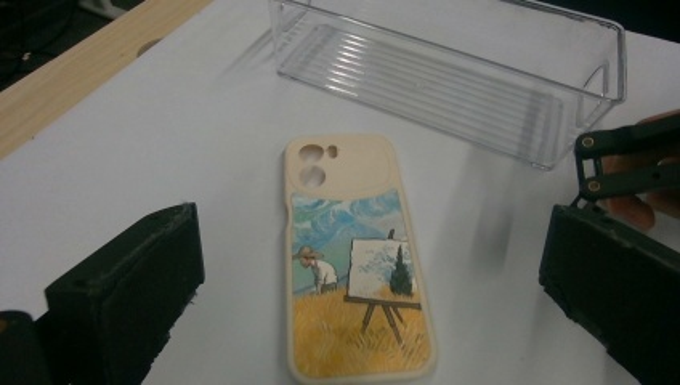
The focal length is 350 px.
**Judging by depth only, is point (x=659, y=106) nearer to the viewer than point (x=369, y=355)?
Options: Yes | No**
No

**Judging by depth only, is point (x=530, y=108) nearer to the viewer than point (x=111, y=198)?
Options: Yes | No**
No

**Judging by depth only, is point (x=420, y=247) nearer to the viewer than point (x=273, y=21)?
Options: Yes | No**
Yes

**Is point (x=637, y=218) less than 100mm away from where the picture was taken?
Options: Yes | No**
No

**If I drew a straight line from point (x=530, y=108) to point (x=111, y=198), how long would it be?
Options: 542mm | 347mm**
347mm

